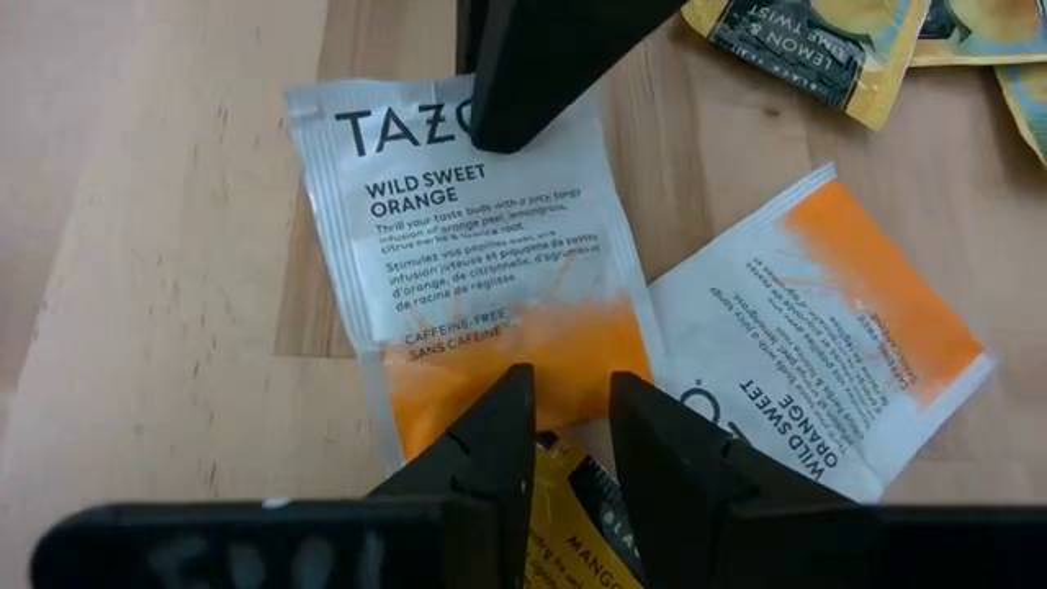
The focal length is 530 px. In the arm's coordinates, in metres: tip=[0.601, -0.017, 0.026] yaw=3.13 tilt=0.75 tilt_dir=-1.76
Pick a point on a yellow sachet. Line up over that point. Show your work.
Yellow sachet: pixel (835, 46)
Where the gripper would land: (577, 391)
Error right in the image ≈ 0.072 m
Error up in the image ≈ 0.092 m
Image right, in the arm's axes = (cos(yaw), sin(yaw)) = (cos(3.13), sin(3.13)) = (-1.000, 0.012)
Image up, in the arm's axes = (-sin(yaw), cos(yaw)) = (-0.012, -1.000)
Move = error right × image right + error up × image up = 0.072 × (-1.000, 0.012) + 0.092 × (-0.012, -1.000) = (-0.073, -0.091) m
Goal = tip + move = (0.601, -0.017) + (-0.073, -0.091) = (0.528, -0.108) m
Length of the move = √((-0.073)² + (-0.091)²) = 0.117 m
Already lined up (within 0.02 m)? 0.117 ≥ 0.02, so no
